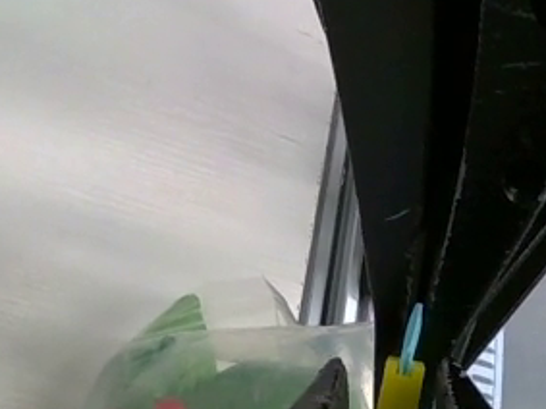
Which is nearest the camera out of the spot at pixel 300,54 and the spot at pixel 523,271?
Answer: spot at pixel 523,271
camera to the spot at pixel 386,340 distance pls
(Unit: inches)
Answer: 6.3
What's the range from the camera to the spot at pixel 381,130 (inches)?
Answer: 5.5
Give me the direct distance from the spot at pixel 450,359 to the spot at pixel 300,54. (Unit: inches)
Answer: 16.0
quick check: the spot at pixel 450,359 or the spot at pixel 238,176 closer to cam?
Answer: spot at pixel 450,359
